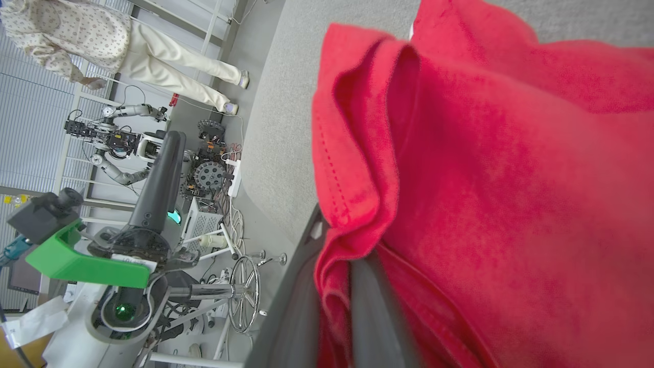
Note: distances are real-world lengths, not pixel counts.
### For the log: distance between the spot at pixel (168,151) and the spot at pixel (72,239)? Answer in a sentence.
From the spot at pixel (168,151) to the spot at pixel (72,239) it is 0.11 m.

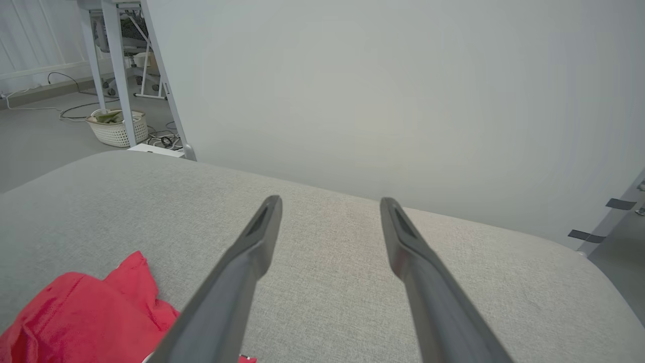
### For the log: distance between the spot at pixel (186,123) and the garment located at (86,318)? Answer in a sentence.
From the spot at pixel (186,123) to the garment located at (86,318) it is 0.77 m.

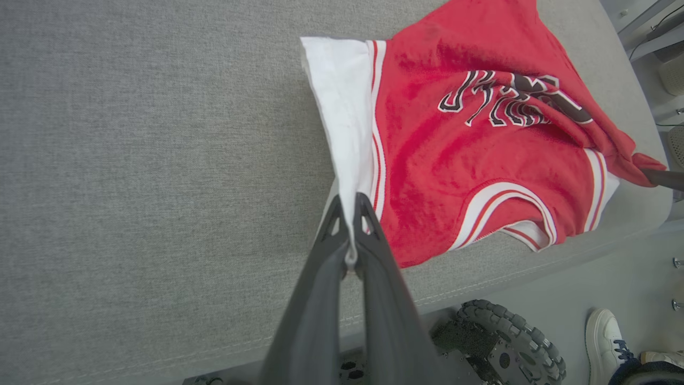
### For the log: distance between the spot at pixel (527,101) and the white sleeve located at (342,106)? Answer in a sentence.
From the spot at pixel (527,101) to the white sleeve located at (342,106) it is 0.22 m.

